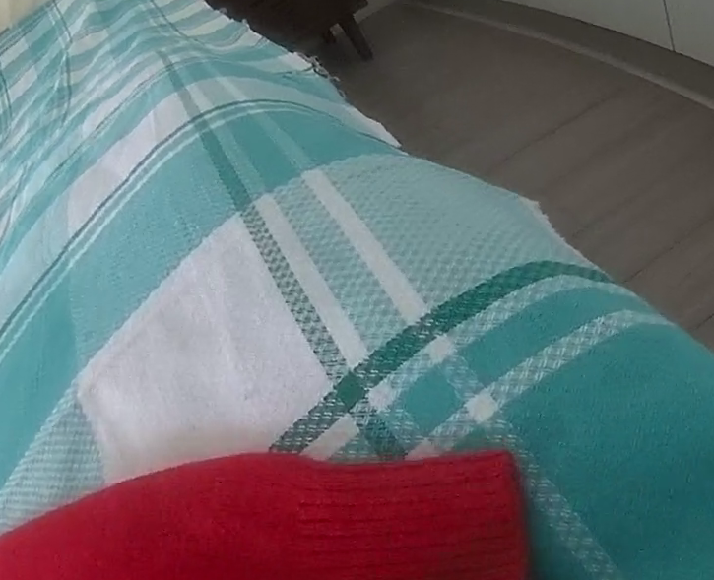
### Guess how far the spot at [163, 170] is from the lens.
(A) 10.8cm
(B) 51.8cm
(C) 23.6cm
(C)

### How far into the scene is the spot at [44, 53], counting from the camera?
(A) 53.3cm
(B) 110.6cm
(B)

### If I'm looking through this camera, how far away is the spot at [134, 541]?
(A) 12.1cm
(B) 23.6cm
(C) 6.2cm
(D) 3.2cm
(A)

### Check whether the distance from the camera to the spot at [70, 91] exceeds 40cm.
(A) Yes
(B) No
(A)

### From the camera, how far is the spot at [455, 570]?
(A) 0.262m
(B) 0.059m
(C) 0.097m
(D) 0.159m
(C)

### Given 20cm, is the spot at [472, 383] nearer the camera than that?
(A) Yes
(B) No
(A)

